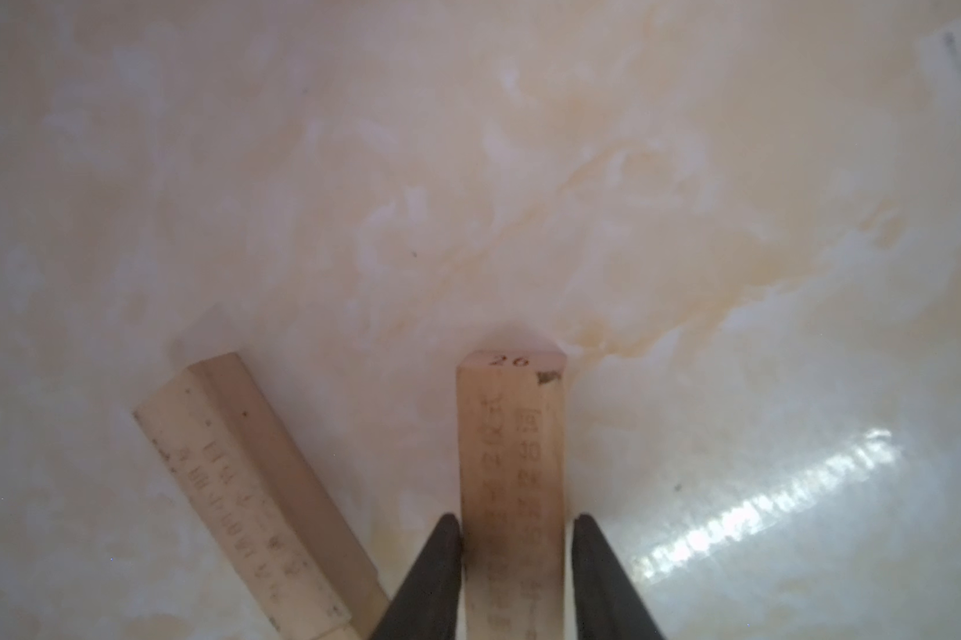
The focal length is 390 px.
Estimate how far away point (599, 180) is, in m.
0.088
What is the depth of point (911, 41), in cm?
7.5
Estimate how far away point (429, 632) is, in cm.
6.5
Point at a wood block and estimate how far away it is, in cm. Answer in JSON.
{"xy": [507, 384], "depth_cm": 8.1}
